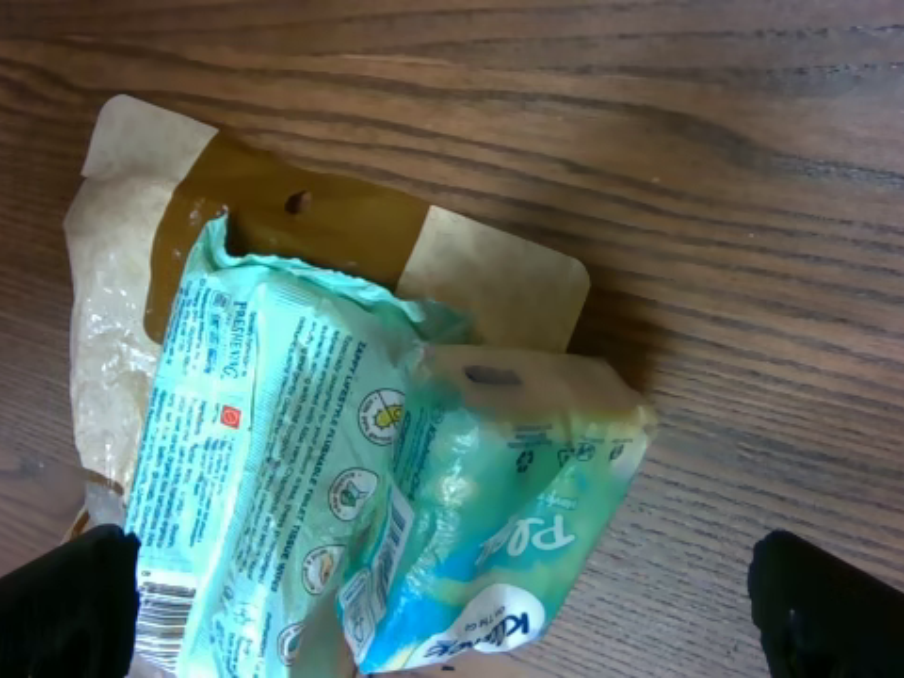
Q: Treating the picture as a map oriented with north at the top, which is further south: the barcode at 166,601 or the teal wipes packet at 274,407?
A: the barcode
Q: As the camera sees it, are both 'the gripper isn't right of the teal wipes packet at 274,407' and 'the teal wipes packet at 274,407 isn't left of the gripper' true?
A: no
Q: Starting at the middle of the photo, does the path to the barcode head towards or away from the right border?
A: away from
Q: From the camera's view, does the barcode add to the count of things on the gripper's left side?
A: yes
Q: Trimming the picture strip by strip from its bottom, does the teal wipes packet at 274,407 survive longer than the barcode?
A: yes
